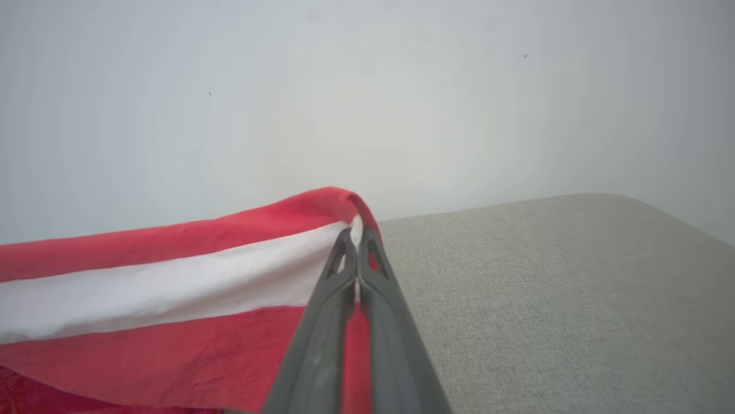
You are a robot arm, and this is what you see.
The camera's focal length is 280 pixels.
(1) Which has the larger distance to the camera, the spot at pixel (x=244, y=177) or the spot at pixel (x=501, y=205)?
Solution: the spot at pixel (x=244, y=177)
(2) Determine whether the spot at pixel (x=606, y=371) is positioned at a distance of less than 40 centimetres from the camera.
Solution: yes
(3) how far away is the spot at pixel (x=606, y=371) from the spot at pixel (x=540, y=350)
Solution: 4.1 centimetres
